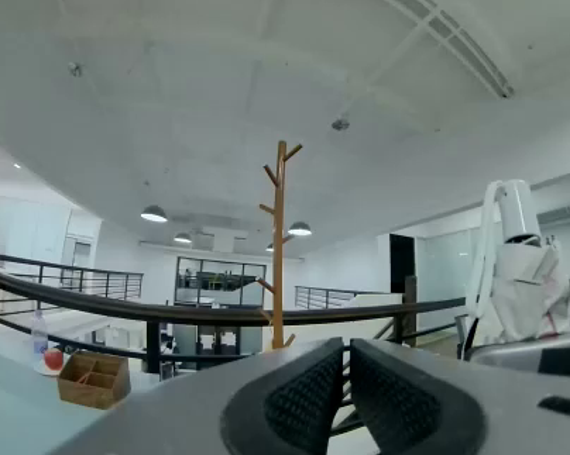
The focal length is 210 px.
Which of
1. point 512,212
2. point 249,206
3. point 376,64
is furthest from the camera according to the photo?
point 249,206

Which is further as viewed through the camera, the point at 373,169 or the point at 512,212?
the point at 373,169

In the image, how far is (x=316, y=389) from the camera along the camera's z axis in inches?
2.99

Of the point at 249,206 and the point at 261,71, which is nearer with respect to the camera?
the point at 261,71

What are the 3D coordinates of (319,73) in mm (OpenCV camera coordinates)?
(334, -1924, 2332)

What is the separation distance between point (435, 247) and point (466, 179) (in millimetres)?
2596

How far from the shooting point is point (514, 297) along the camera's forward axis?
88 mm

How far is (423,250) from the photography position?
4.597 m

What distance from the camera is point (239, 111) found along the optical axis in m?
3.149

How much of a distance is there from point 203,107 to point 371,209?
354.0 cm

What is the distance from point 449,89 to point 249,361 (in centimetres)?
343.2

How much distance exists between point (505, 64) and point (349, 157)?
2917 mm

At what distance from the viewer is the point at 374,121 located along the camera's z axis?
2.950 meters

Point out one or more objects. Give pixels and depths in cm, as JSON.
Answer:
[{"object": "coat rack", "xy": [277, 245], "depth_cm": 76.5}]

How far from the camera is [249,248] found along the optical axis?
728.1 cm

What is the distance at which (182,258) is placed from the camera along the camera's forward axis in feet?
23.662

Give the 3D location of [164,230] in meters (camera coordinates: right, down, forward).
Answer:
(-3.927, 0.072, 6.862)

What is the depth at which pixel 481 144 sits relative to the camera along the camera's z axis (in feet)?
6.722
